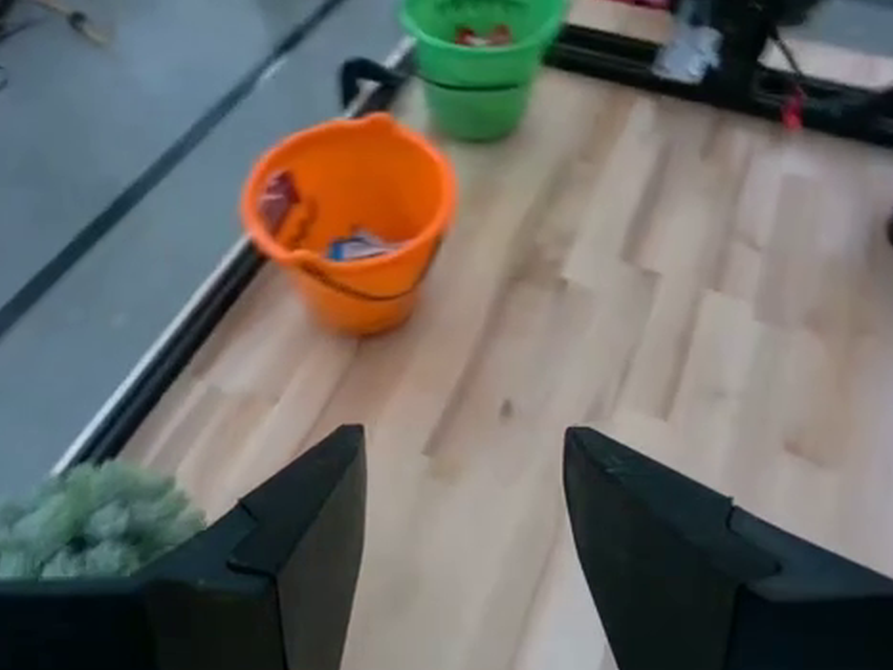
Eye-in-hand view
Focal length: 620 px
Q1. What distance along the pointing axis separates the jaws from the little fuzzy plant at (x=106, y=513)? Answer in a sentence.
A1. Measured along the approach axis, the fingertips are short of the little fuzzy plant at (x=106, y=513) by 20.6 centimetres.

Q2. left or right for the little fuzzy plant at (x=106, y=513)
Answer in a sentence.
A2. Relative to the end effector, the little fuzzy plant at (x=106, y=513) falls on the left.

